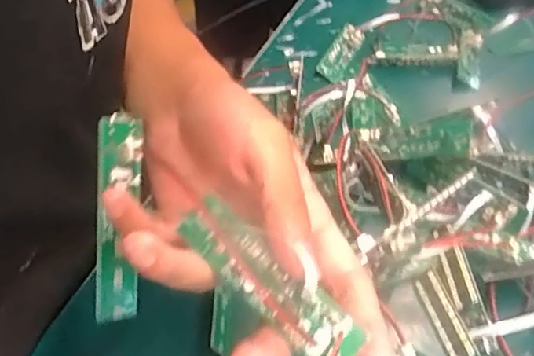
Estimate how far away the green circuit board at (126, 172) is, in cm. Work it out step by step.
Endpoints: (121, 111), (115, 321)
Real size ≈ 8.6 cm
Size in the image = √((121 − 115)² + (321 − 111)²) = 210 px
Focal length ≈ 550 px
Distance from the camera = focal length × real size ÷ size in the image = 550 × 8.6 ÷ 210 = 22.5 cm
